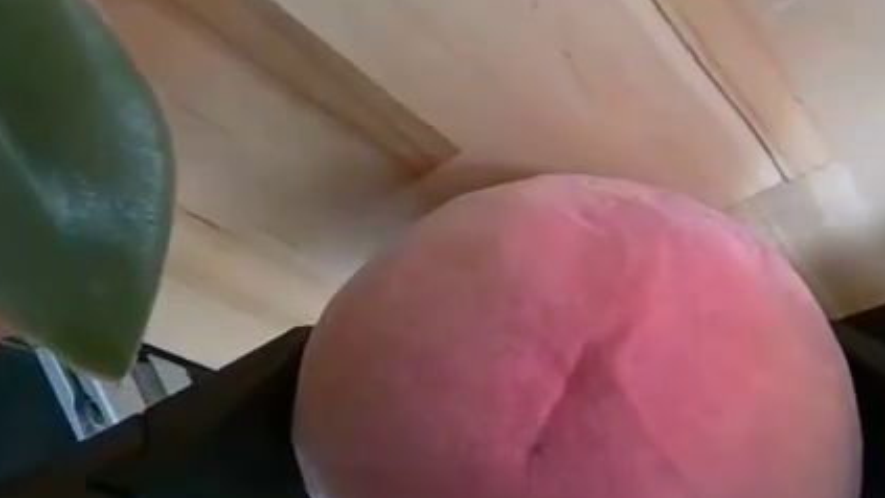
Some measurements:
Prompt: Is the pink fruit located at (582, 406) less than 67mm from the gripper's fingertips?
Response: Yes

